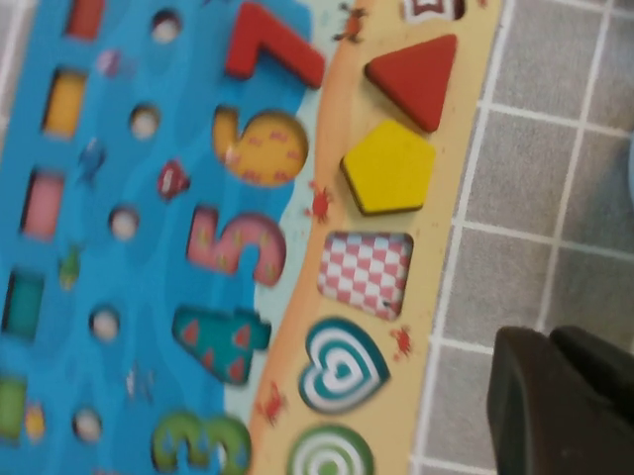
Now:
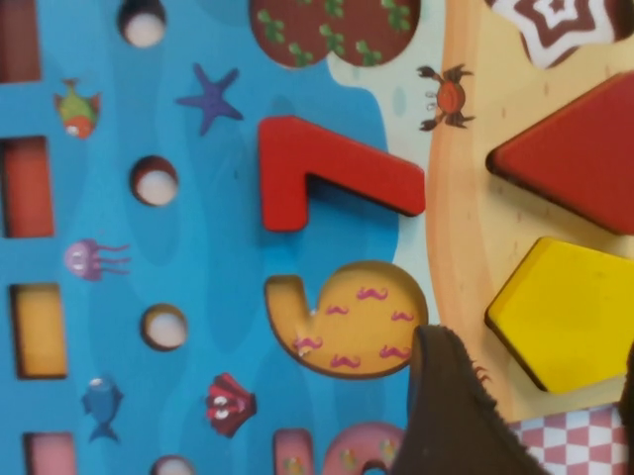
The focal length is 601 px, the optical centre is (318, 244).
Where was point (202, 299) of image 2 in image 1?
[173, 109]
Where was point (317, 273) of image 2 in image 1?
[248, 111]
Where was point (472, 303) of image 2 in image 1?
[335, 152]
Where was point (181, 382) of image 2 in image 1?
[146, 158]
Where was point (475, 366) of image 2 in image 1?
[327, 191]
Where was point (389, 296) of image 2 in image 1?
[288, 141]
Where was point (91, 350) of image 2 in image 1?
[94, 124]
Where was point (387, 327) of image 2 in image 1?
[282, 160]
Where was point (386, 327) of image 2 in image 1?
[281, 160]
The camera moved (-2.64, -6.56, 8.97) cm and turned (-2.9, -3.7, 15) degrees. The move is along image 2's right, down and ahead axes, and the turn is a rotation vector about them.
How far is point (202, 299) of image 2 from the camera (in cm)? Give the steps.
Same point in image 1: (173, 109)
Lens distortion: small
Without the rotation = (173, 109) rotated by (2.9, 3.7, -15) degrees = (178, 116)
Shift in y = 116 − 299 = -183 px
Pixels from centre = 116 − 244 = -128 px
Depth = (focal length × move down − pixels from centre × move ahead) / shift = (601 × (-6.56) − (-128) × 8.97) / (-183) = (-3942.56 − (-1148.16)) / (-183) = -2794.4 / (-183) = 15.3 cm
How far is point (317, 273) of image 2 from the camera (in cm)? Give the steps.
Same point in image 1: (248, 111)
Lens distortion: small
Without the rotation = (248, 111) rotated by (2.9, 3.7, -15) degrees = (250, 98)
Shift in y = 98 − 273 = -175 px
Pixels from centre = 98 − 244 = -146 px
Depth = (focal length × move down − pixels from centre × move ahead) / shift = (601 × (-6.56) − (-146) × 8.97) / (-175) = (-3942.56 − (-1309.62)) / (-175) = -2632.94 / (-175) = 15.0 cm
